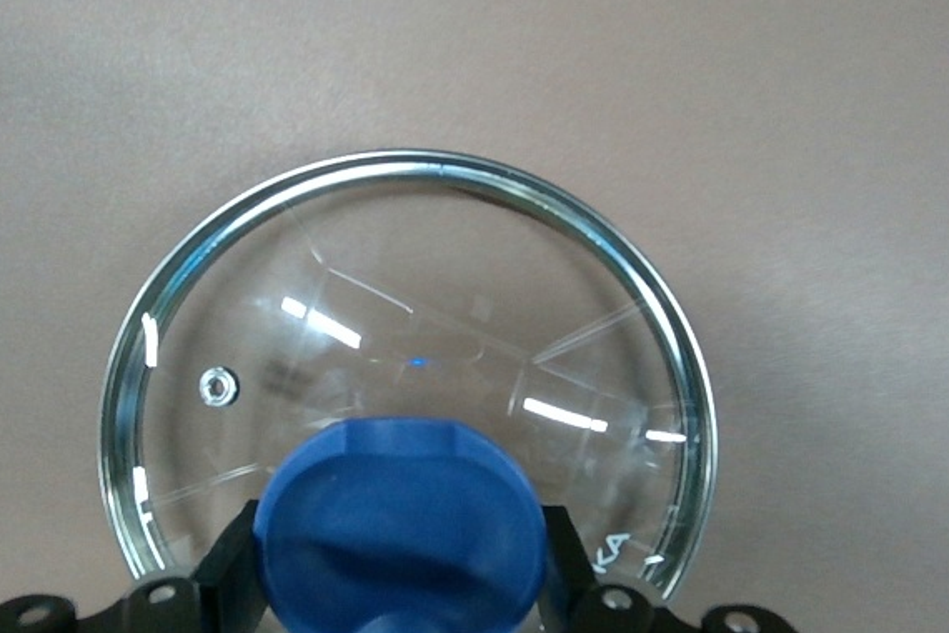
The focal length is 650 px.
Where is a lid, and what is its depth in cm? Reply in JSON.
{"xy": [387, 282], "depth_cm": 19.3}
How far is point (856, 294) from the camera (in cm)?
19.2
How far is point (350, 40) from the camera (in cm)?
18.6
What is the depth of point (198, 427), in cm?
20.0
